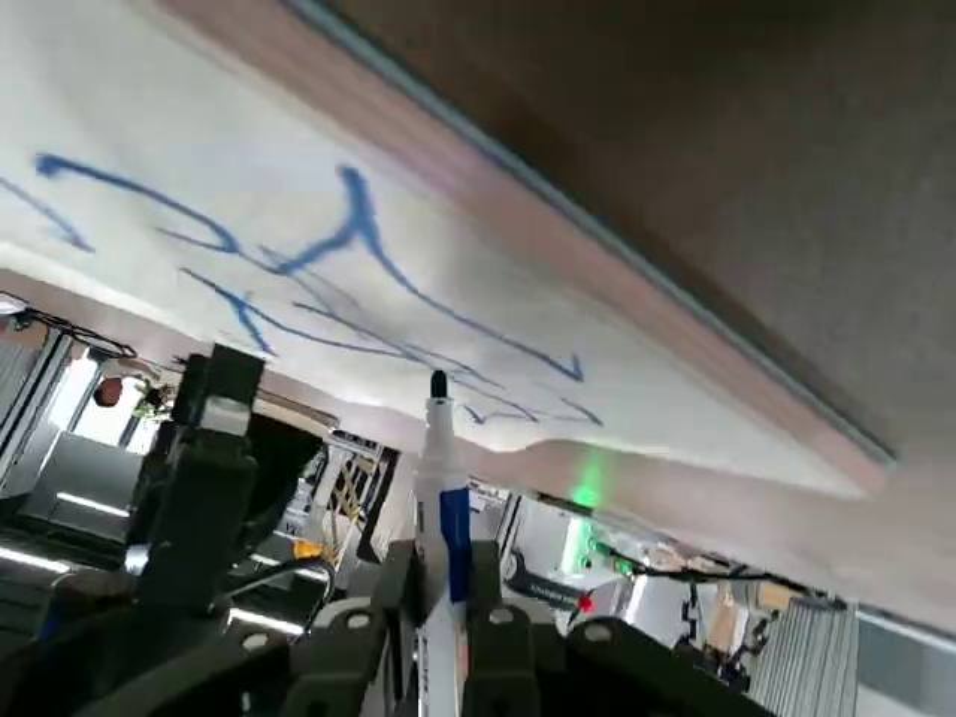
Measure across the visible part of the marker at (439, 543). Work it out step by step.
Physical size: about 1.3 cm
Edge pixels: (415, 544), (469, 543)
Size in pixels = sqrt((469 - 415)^2 + (544 - 543)^2) = 54 px
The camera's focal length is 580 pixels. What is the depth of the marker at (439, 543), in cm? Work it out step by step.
Depth = focal length * physical size / size in pixels = 580 * 1.3 / 54 = 14.0 cm
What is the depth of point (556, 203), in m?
0.06
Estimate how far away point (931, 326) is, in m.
0.06
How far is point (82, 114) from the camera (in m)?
0.07
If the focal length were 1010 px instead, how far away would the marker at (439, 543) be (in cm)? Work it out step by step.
Depth = focal length * physical size / size in pixels = 1010 * 1.3 / 54 = 24.3 cm
